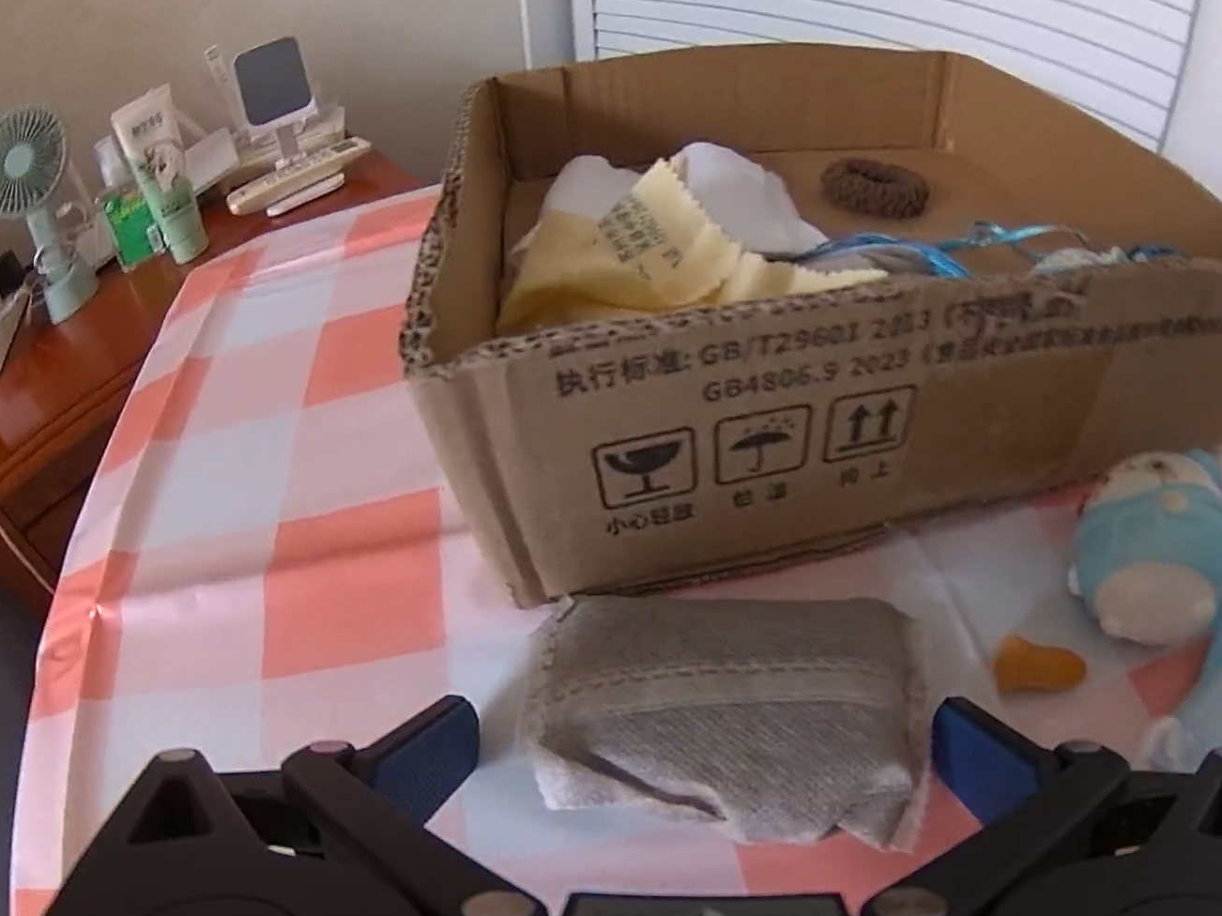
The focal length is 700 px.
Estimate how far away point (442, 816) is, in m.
0.139
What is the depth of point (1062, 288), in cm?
12.7
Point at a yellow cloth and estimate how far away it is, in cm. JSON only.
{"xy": [620, 268], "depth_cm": 18.5}
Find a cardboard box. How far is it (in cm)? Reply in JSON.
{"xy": [642, 451], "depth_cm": 13.6}
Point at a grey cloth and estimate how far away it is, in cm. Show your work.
Pixel: (767, 722)
Edge pixels: (525, 708), (929, 725)
Apparent size = sqrt((929 - 525)^2 + (725 - 708)^2) = 404 px
Physical size ≈ 7.8 cm
Distance = focal length * physical size / apparent size = 700 * 7.8 / 404 = 13.5 cm
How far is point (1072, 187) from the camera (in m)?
0.253
